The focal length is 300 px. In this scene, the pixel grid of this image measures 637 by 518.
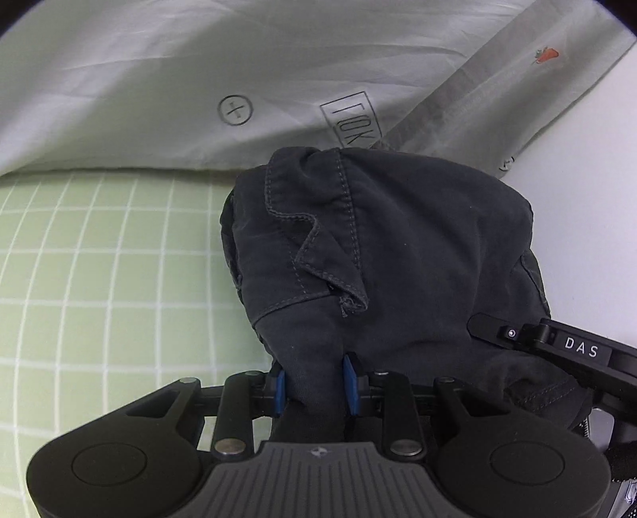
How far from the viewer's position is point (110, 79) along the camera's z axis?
13.0cm

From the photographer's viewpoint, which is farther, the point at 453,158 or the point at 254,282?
the point at 453,158

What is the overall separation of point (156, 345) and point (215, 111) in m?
0.173

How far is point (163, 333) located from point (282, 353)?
0.091 metres

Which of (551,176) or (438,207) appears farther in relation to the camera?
(551,176)

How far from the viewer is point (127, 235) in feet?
0.602

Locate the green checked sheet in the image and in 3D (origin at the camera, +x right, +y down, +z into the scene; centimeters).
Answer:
[100,287], at (-14.5, -0.1, 15.7)

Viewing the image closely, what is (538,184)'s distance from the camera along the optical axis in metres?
0.242

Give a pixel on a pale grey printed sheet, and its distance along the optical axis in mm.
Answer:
(199, 80), 161 mm

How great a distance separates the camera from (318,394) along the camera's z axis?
0.120 m

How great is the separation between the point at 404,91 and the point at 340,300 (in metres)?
0.171

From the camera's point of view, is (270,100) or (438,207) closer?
(438,207)

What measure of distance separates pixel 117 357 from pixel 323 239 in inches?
5.43

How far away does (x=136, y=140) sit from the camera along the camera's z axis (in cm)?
19.1

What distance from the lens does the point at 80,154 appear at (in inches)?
7.16

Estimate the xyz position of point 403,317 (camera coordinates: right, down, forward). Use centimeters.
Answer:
(4.2, 1.4, 14.3)

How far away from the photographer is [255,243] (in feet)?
0.442

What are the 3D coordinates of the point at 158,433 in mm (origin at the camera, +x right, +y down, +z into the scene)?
(-39, 36, 59)

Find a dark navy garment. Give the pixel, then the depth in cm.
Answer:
(398, 255), 14.1 cm

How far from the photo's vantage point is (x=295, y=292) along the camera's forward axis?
0.423 ft
